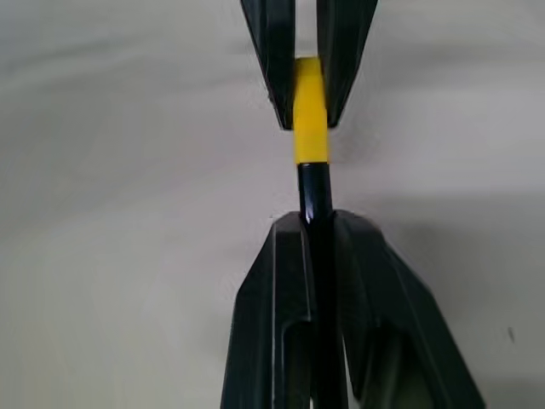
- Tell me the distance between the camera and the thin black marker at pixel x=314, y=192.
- Roughly 9.3cm
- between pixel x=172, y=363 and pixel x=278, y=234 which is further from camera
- Pixel x=172, y=363
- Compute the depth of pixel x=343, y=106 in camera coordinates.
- Roughly 9.8cm
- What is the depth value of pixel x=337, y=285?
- Roughly 8.2cm
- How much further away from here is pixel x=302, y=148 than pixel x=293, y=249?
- Roughly 2.1cm
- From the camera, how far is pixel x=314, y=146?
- Roughly 9.5cm
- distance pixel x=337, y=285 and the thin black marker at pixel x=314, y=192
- Roughly 2.6cm
